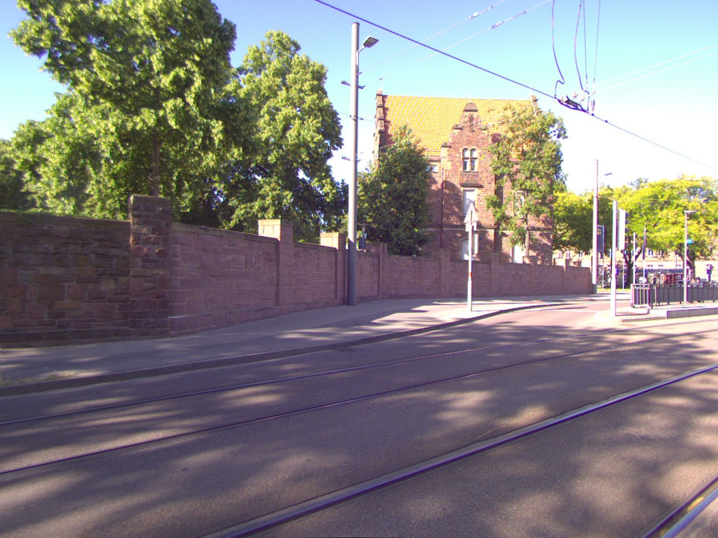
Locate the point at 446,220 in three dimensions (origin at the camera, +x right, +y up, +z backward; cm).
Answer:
(859, 459, -4348)

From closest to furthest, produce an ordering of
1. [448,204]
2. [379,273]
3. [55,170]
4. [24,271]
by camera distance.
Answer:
1. [24,271]
2. [55,170]
3. [379,273]
4. [448,204]

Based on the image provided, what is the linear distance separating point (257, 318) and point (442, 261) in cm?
1489

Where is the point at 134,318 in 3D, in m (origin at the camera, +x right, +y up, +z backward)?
(-4.45, -0.94, -8.71)

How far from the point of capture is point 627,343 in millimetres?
9931

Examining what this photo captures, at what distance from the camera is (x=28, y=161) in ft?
55.0

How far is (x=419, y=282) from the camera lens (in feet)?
76.9

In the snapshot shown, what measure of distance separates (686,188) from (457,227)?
93.7 ft

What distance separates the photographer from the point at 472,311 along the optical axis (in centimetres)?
1605

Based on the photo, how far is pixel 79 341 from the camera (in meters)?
8.13

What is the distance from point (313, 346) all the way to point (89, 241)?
4.66 meters

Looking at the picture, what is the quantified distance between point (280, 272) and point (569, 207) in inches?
2199

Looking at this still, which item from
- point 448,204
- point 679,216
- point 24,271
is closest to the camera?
point 24,271

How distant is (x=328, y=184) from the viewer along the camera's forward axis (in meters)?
32.2

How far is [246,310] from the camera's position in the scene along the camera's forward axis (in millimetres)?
11481

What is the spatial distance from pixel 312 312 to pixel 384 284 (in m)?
9.01

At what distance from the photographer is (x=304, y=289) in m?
14.5

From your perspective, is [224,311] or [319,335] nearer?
[319,335]

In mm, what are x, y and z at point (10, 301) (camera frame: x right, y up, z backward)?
(-6120, -559, -7706)

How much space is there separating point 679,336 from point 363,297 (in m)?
11.4

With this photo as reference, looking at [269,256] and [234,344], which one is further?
[269,256]

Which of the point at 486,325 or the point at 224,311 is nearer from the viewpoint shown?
the point at 224,311

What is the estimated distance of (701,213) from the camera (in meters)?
48.1
